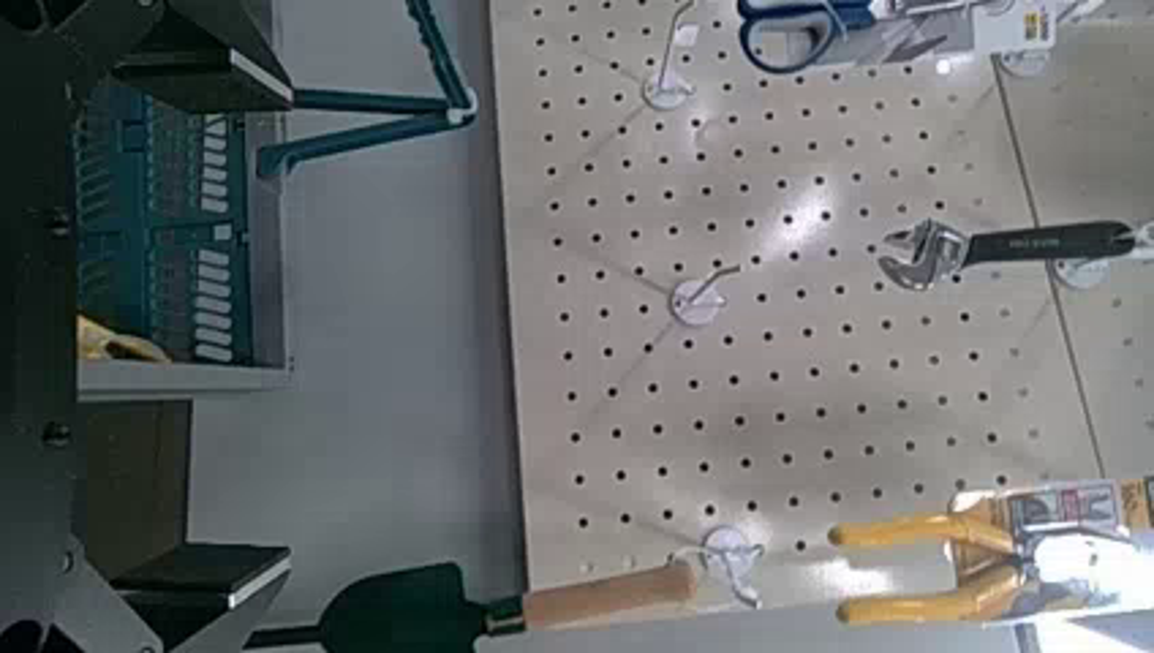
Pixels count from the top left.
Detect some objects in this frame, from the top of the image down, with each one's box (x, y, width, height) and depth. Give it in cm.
1. white pegboard: [493, 0, 604, 607]; 42.5 cm
2. metal pegboard hook: [642, 0, 55, 112]; 46.4 cm
3. white pegboard: [1007, 24, 147, 455]; 44.8 cm
4. green plastic crate: [73, 82, 180, 283]; 32.5 cm
5. dark green handle: [963, 220, 172, 47]; 34.0 cm
6. metal pegboard hook: [1048, 223, 106, 68]; 42.5 cm
7. metal pegboard hook: [670, 267, 70, 59]; 42.8 cm
8. yellow-handled pliers: [830, 514, 202, 109]; 31.1 cm
9. metal pegboard hook: [672, 525, 93, 84]; 39.5 cm

